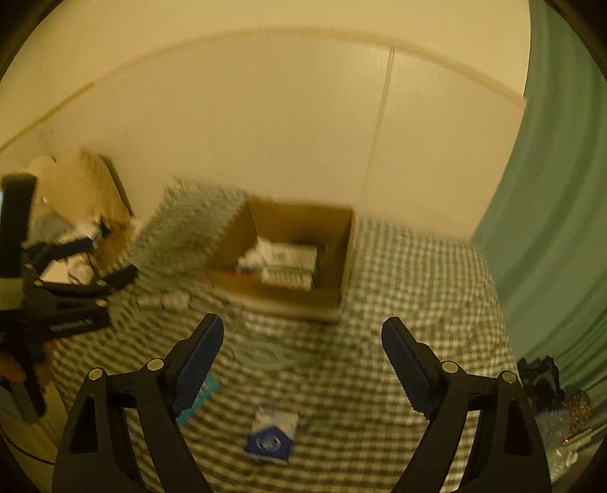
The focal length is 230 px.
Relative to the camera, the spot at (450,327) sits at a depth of 37 centimeters.
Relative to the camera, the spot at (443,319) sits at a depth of 38 centimeters.
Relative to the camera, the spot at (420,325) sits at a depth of 38 centimeters.
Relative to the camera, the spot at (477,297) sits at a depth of 40 centimeters.
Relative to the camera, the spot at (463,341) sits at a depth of 35 centimeters.
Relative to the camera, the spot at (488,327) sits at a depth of 36 centimeters.
